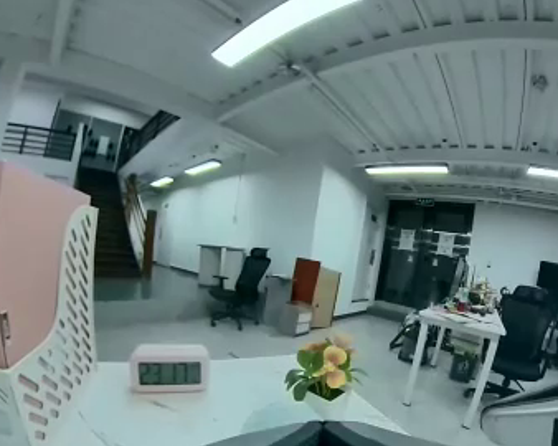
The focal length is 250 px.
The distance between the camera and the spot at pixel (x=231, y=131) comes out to 12 ft.
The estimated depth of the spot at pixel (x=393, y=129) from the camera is 10 ft.
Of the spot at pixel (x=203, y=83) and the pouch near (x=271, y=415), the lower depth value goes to the pouch near (x=271, y=415).
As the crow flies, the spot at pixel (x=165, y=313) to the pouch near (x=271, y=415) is 11 ft.
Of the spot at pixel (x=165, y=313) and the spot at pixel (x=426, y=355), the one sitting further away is the spot at pixel (x=165, y=313).
